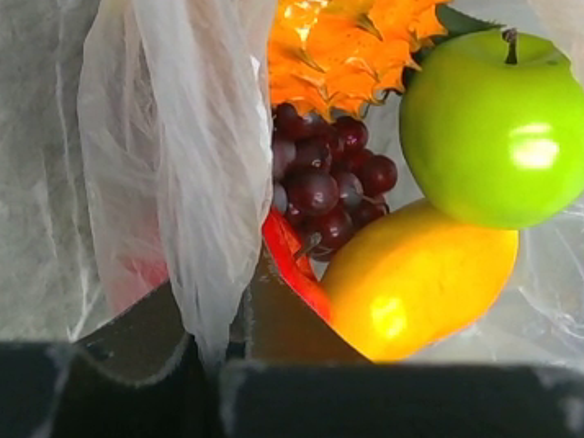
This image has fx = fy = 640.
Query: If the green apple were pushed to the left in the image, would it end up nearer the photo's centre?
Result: Yes
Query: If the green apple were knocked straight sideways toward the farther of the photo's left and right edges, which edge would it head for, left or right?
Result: Left
